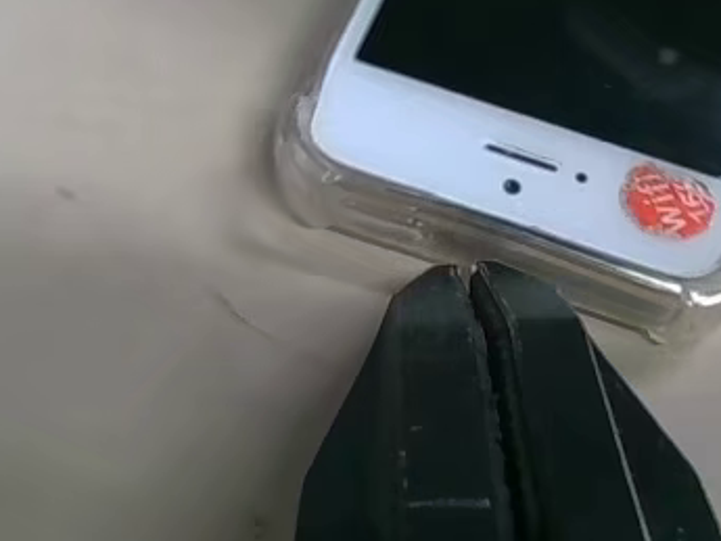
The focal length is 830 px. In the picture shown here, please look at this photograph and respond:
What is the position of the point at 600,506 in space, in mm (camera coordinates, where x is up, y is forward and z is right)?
(-17, 60, 18)

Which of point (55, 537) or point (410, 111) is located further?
point (410, 111)

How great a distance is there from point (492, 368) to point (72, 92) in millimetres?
68

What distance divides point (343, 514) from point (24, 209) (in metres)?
0.061

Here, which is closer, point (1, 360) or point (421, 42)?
point (1, 360)

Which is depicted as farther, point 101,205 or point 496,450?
point 101,205

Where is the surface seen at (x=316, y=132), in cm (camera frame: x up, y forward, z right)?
(1.8, 10.6, -0.6)

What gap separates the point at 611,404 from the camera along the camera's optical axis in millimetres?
71

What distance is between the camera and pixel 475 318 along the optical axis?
8.8cm

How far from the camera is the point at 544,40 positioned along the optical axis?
11.5cm

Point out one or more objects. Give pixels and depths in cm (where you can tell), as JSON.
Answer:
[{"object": "clear plastic phone case", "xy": [312, 184]}, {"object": "red round sticker", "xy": [665, 197], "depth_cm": 10.4}]

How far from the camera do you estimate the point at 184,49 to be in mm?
115

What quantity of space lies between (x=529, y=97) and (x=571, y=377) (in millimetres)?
50

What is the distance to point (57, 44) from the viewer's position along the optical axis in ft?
0.372

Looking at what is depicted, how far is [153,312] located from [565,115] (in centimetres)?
5.9

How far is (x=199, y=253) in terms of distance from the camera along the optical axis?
0.330 feet

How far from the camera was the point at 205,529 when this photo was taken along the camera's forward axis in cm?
8.4

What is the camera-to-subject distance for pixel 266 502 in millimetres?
86
